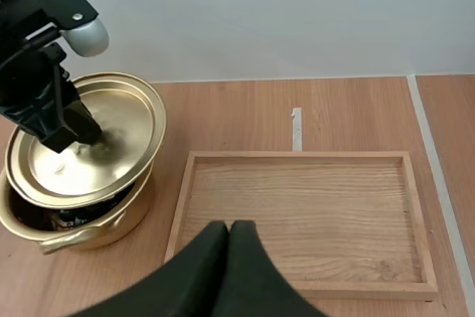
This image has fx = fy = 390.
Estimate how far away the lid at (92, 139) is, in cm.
38.8
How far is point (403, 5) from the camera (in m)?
0.48
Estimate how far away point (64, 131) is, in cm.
32.1
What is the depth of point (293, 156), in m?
0.46
